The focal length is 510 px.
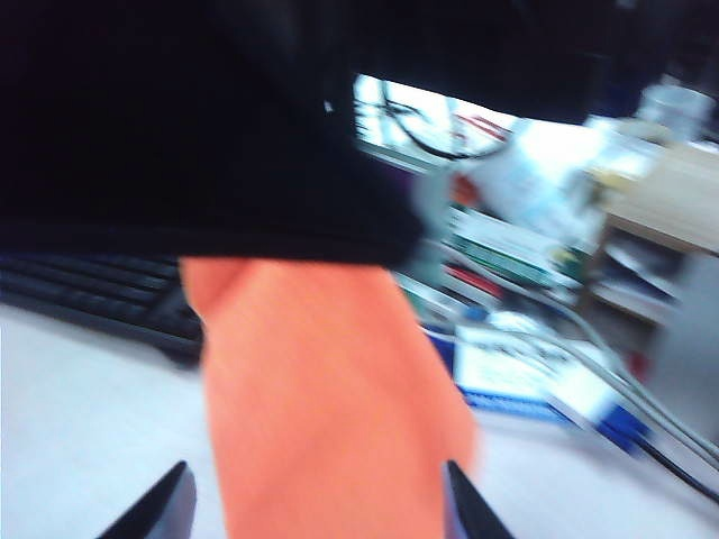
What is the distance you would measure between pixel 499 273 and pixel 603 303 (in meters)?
0.101

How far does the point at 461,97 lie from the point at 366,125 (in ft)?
0.346

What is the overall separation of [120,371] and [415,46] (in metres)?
0.429

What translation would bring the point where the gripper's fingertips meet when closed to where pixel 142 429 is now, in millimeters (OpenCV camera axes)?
(-181, 100, 341)

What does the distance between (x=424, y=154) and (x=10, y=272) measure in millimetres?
460

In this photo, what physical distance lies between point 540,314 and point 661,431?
0.501 feet

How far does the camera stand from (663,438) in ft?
1.312

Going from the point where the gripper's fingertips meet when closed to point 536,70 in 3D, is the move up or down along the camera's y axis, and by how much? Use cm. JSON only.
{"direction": "up", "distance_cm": 21.7}

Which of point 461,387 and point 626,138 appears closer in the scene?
point 461,387

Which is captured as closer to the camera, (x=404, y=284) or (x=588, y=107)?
(x=588, y=107)

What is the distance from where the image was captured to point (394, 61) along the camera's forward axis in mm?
541

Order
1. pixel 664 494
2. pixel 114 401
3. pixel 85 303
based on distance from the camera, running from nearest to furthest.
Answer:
pixel 664 494
pixel 114 401
pixel 85 303

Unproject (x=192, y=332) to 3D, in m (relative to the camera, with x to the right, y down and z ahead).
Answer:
(-0.161, 0.061, 0.475)

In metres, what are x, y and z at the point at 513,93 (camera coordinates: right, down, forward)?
(0.142, -0.167, 0.491)

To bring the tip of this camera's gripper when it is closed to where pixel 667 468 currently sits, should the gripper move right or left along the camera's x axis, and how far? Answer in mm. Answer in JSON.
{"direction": "right", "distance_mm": 234}

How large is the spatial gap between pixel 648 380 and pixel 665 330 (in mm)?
52

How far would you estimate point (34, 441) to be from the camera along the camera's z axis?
426 millimetres

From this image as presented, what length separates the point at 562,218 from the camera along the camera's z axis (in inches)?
21.50

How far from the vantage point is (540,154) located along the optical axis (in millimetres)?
571

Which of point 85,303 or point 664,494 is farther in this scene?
point 85,303

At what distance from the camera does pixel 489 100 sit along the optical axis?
510 millimetres

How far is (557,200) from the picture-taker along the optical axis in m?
0.553

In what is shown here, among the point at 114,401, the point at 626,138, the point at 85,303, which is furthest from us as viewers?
the point at 626,138

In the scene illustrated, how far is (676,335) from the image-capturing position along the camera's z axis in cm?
39.7

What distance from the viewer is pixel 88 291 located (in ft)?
1.708

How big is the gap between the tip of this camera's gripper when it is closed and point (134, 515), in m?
0.032

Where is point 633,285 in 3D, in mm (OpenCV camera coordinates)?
(240, 16, 462)
